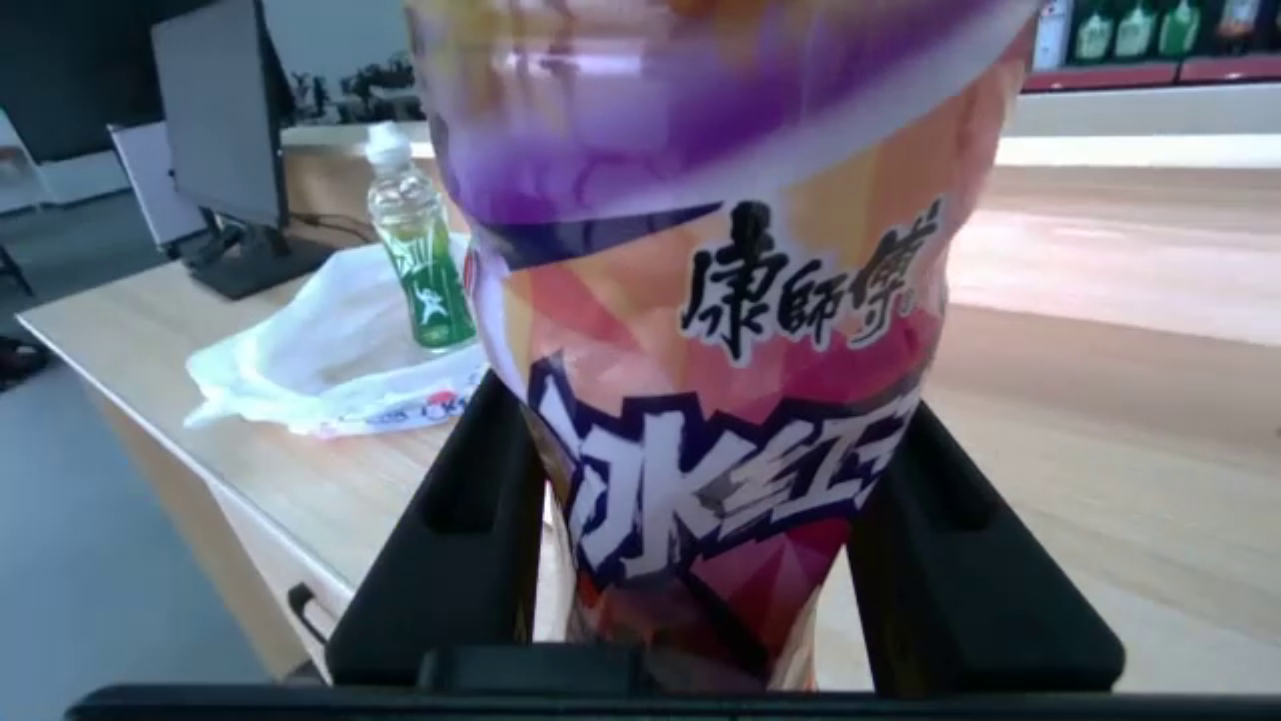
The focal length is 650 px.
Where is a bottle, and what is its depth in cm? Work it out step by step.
Position in the image: (407, 209)
Edges: (387, 246), (446, 226)
Apparent span = sqrt((446 - 387)**2 + (246 - 226)**2) = 62 px
Physical span ~ 5.6 cm
Depth = focal length * physical span / apparent span = 650 * 5.6 / 62 = 58.7 cm
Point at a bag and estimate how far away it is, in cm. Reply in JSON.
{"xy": [323, 371], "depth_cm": 60.6}
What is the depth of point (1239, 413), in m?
0.37
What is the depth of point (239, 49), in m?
0.83
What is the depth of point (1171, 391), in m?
0.40
